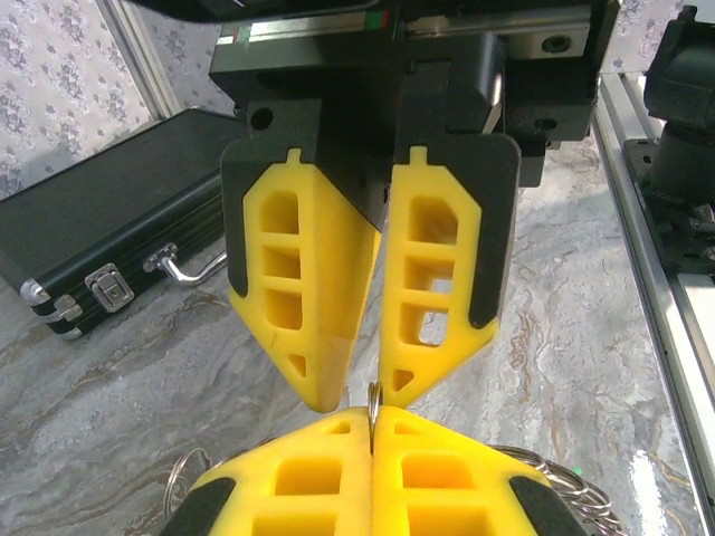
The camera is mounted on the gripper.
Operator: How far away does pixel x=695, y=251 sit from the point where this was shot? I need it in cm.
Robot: 33.2 centimeters
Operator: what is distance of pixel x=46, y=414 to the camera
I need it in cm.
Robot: 32.2 centimeters
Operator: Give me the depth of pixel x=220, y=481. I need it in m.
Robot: 0.064 meters
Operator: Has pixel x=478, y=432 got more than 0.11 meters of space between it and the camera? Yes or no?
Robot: yes
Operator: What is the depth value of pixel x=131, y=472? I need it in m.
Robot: 0.277 meters
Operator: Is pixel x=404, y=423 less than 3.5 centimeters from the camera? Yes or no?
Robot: no
